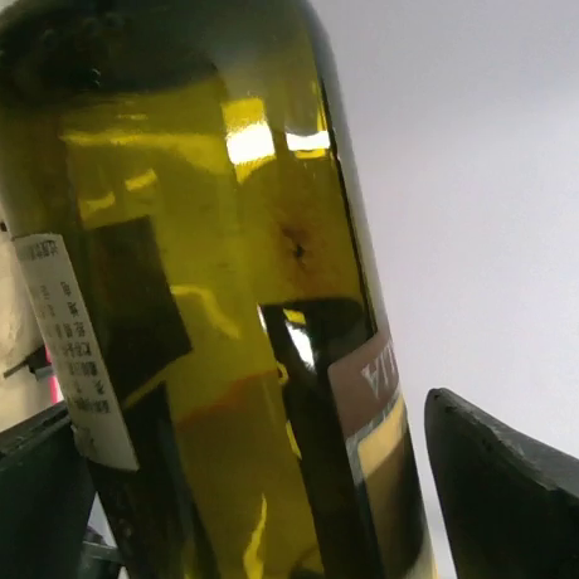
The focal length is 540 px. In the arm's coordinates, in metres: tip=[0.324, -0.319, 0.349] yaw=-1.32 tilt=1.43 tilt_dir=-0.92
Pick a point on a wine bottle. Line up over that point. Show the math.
Wine bottle: at (159, 112)
Where the gripper would land: left of the image
Offset right in the image ≈ -0.045 m (measured in the arm's xy plane; from this camera angle, the point appears right of the landing spot)
Offset up in the image ≈ 0.079 m
Image right, in the arm's axes = (cos(yaw), sin(yaw)) = (cos(-1.32), sin(-1.32)) = (0.248, -0.969)
Image up, in the arm's axes = (-sin(yaw), cos(yaw)) = (0.969, 0.248)
Move = offset right · image right + offset up · image up = -0.045 · (0.248, -0.969) + 0.079 · (0.969, 0.248) = (0.065, 0.063) m
New position = tip + move = (0.324, -0.319) + (0.065, 0.063) = (0.389, -0.256) m
Length of the move = √(0.065² + 0.063²) = 0.091 m
Already lined up (within 0.02 m)? 0.091 ≥ 0.02, so no
